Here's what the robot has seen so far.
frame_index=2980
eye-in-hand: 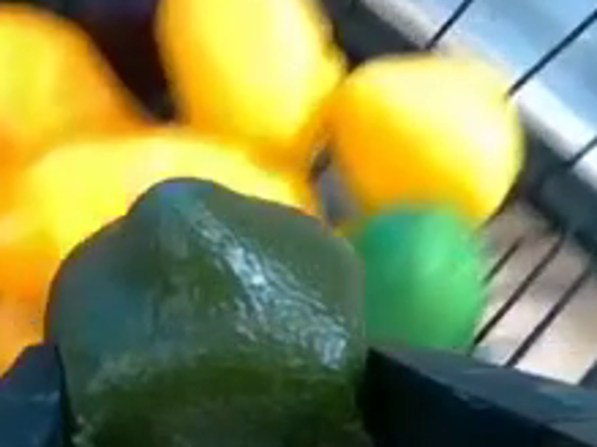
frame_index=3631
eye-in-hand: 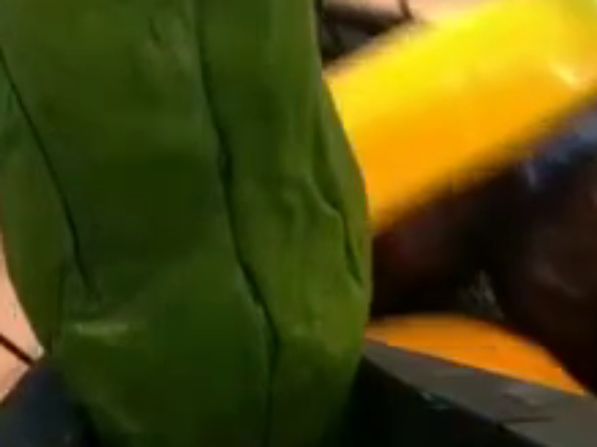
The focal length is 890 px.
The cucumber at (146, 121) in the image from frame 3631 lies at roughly 75 mm from the camera.
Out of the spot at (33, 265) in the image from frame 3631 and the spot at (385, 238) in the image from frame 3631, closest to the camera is the spot at (33, 265) in the image from frame 3631.
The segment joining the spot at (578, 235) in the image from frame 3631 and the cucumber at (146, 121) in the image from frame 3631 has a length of 146 mm.
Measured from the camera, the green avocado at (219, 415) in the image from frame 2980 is 92 mm away.
